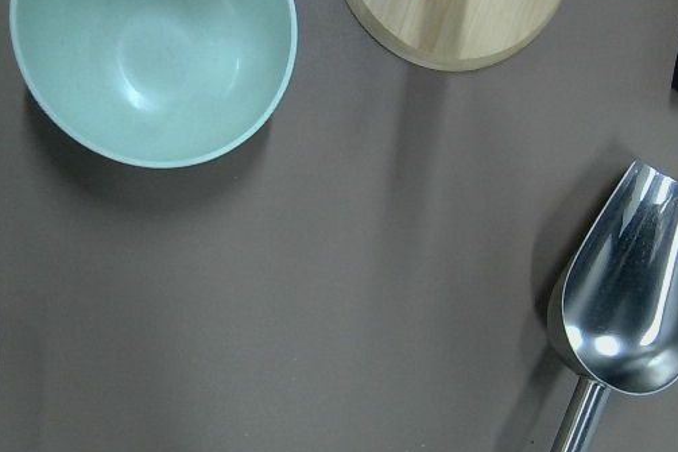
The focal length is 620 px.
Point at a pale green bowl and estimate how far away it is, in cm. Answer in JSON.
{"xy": [154, 46], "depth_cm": 34.8}
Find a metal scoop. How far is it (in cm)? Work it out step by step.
Position in the image: (628, 297)
Endpoints: (547, 321), (657, 389)
Apparent size = sqrt((657 - 547)^2 + (389 - 321)^2) = 129 px
True size: about 7.8 cm
Distance = focal length * true size / apparent size = 620 * 7.8 / 129 = 37.5 cm
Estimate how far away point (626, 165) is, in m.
0.405
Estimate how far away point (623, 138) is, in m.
0.403
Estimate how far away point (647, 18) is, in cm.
39.9
